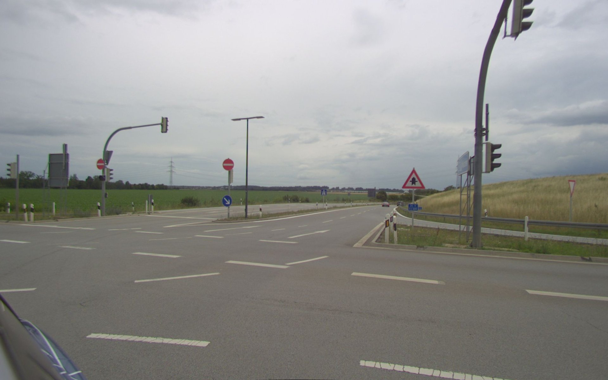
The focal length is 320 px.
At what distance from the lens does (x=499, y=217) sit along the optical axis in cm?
2756

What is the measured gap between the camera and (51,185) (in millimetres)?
22932

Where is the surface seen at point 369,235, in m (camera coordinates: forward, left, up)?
(14.37, -3.20, -2.05)

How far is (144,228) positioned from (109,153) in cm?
1072

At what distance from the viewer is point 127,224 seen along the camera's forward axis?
59.3 ft

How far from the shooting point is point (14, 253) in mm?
8115

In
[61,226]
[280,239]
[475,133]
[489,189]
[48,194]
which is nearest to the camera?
[475,133]

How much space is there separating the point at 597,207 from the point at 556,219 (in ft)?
15.1

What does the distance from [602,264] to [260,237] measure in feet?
33.6

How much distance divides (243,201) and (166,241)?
143ft

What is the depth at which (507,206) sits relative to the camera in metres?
32.1

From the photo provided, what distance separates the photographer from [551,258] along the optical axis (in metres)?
8.60

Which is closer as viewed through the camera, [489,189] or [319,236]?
[319,236]

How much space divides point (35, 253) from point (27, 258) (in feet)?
2.78

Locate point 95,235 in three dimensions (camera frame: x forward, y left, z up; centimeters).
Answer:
(1247, 804, -178)

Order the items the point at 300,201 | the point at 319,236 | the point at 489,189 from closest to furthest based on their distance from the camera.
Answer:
the point at 319,236
the point at 489,189
the point at 300,201

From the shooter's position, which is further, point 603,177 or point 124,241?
point 603,177

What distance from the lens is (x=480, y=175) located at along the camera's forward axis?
11.8 m

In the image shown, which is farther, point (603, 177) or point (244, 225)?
point (603, 177)

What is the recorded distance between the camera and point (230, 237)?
1235cm

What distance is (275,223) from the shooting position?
20.7m

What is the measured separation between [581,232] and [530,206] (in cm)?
1048

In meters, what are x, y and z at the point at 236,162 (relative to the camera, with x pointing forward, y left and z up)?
(20.36, 4.06, 1.64)
